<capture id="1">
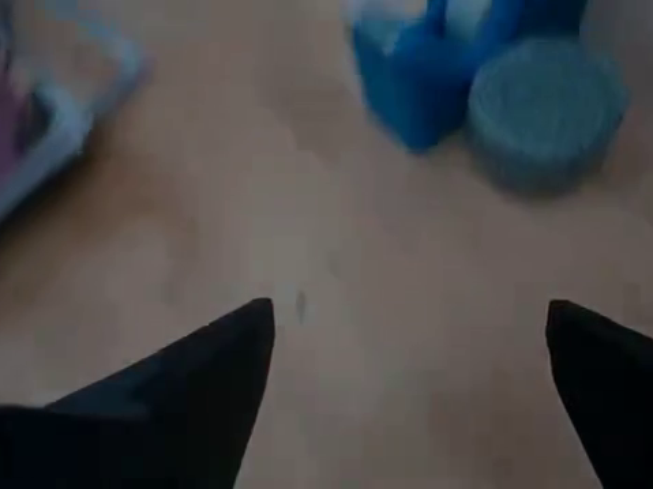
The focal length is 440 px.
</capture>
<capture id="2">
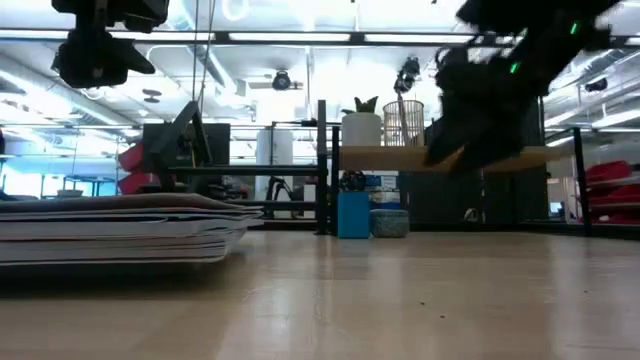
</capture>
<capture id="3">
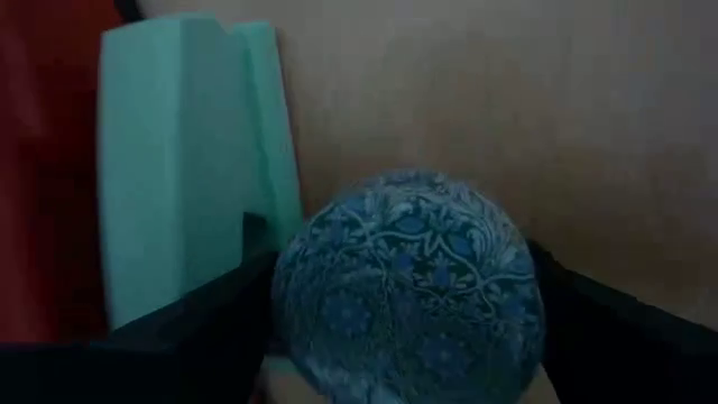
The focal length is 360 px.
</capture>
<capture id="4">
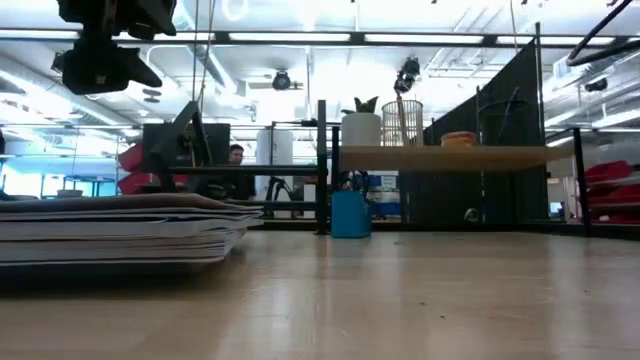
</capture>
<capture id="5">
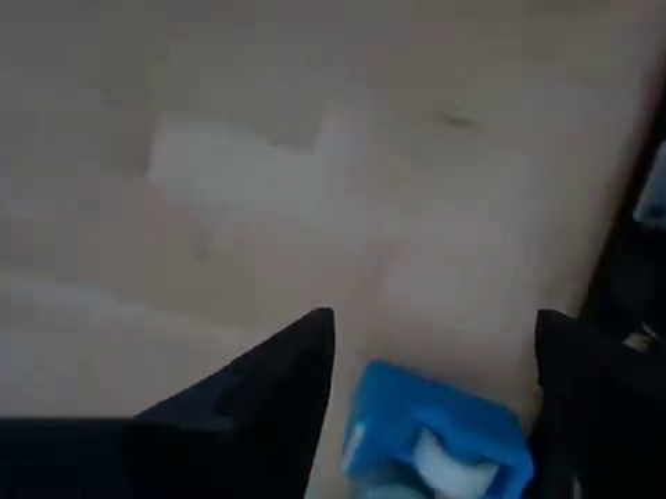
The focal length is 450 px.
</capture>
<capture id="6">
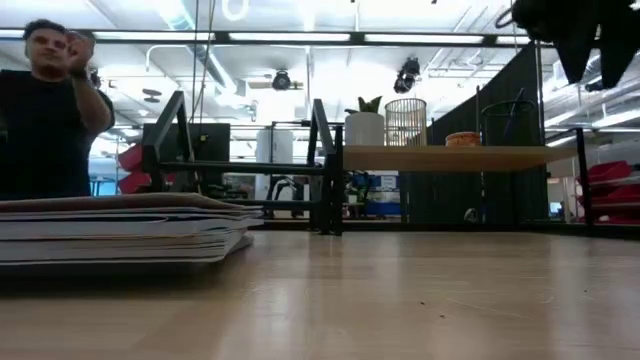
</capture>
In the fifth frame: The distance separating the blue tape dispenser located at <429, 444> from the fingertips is 18.6 cm.
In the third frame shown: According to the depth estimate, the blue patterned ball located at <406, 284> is 7.2 cm from the camera.
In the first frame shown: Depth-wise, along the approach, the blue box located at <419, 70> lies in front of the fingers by 10.6 cm.
